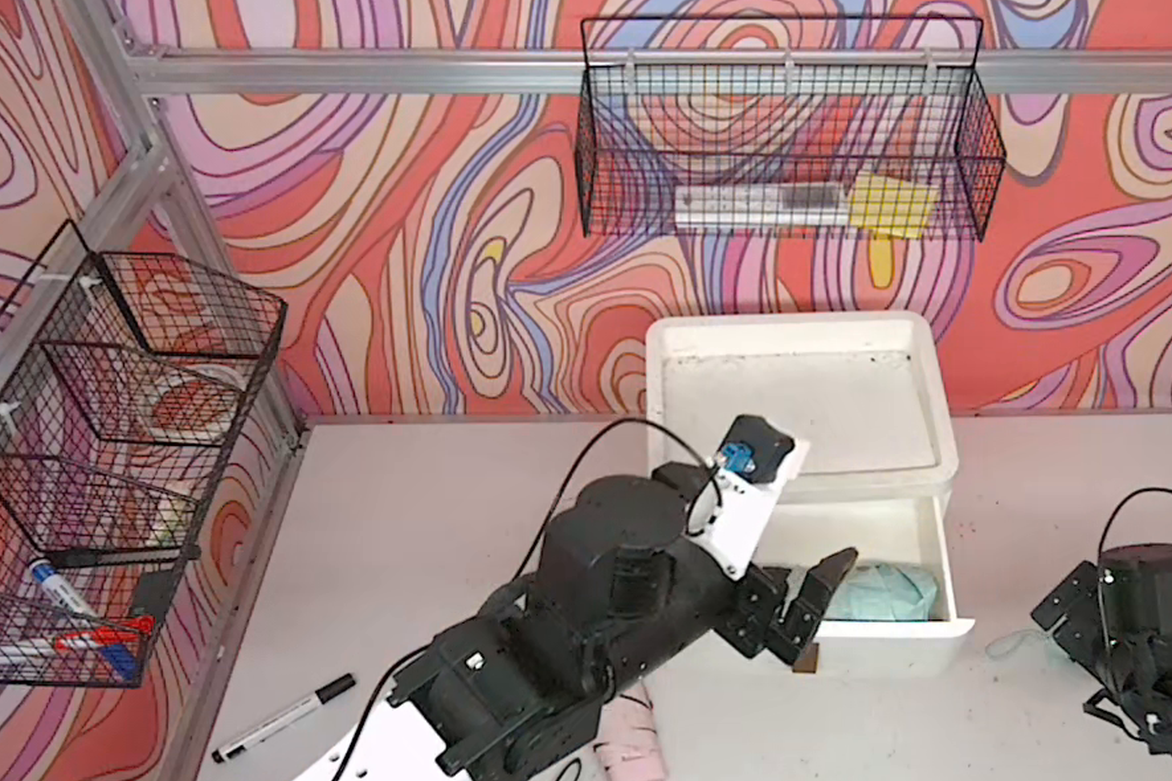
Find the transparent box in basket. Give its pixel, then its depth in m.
(789, 204), 0.838 m
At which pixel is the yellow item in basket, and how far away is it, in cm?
(889, 204), 92.4 cm
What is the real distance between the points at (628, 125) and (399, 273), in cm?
32.2
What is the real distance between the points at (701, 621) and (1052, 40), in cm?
70.7
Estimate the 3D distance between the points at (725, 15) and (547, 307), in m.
0.389
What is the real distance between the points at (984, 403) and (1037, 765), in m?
0.501
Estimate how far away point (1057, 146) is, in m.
1.001
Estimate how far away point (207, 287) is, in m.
0.850
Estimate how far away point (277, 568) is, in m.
1.092
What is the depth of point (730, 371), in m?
0.939
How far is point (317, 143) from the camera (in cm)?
98.5
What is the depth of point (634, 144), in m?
0.996
